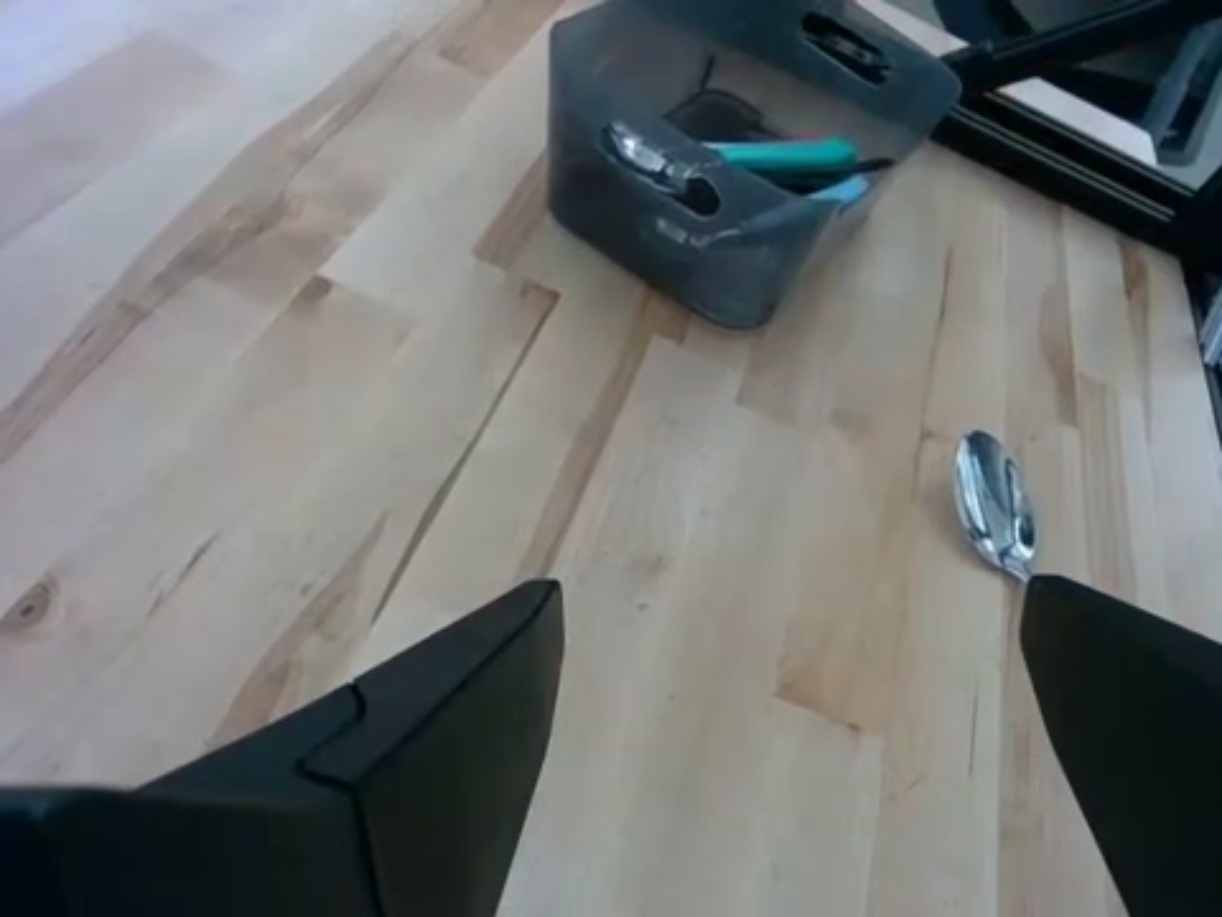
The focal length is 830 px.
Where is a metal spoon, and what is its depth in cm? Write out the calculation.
Pixel: (996, 500)
Opposite edges: (968, 435), (1017, 580)
Span in pixels = sqrt((1017 - 968)^2 + (580 - 435)^2) = 153 px
Physical span ≈ 6.7 cm
Depth = focal length * physical span / span in pixels = 830 * 6.7 / 153 = 36.3 cm
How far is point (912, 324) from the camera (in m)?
0.43
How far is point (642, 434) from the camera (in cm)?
33.3
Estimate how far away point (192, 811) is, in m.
0.04
